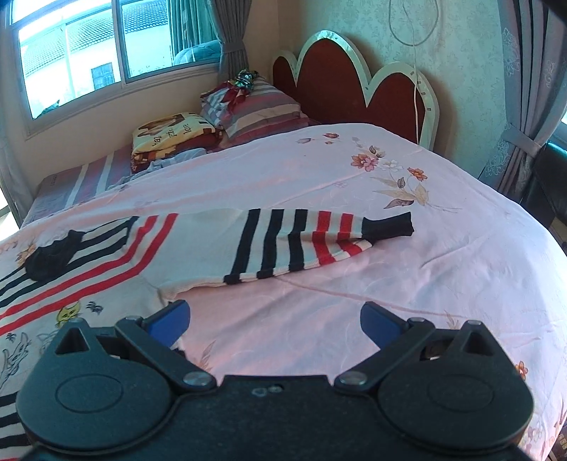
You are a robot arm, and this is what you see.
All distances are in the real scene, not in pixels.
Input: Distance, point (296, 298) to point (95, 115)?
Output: around 195.5 centimetres
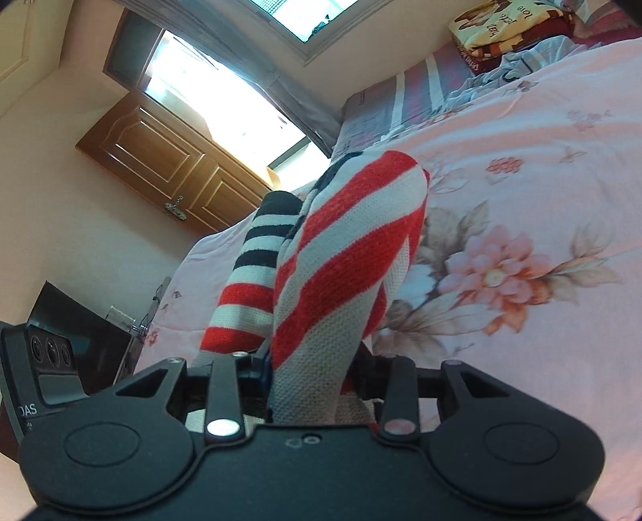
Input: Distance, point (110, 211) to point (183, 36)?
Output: around 134.0 centimetres
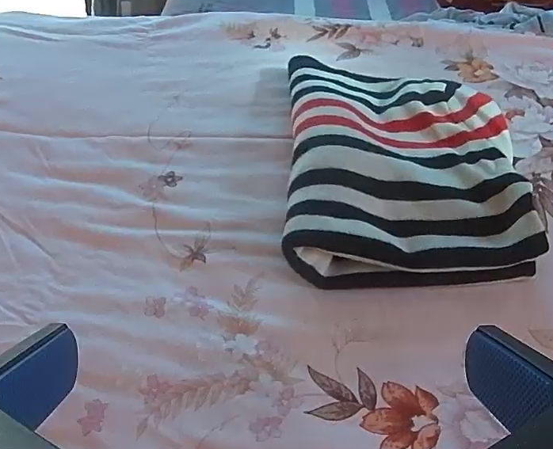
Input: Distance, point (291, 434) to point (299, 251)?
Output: around 13.8 centimetres
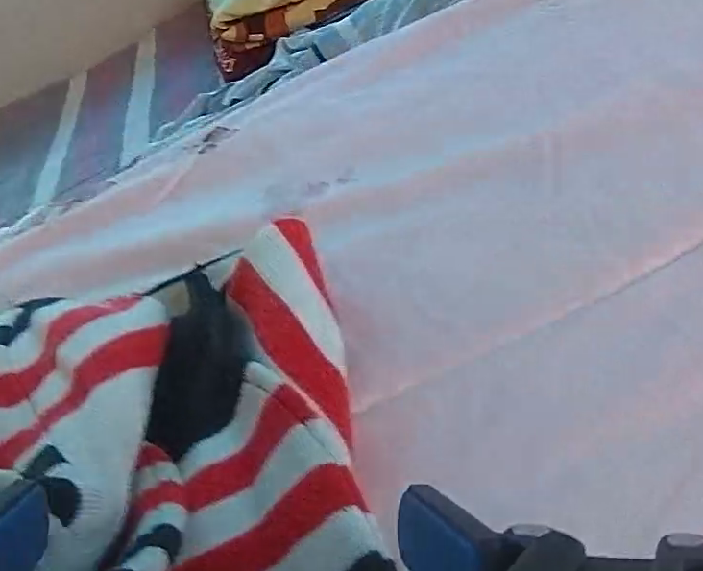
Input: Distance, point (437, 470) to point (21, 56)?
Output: around 186.4 centimetres
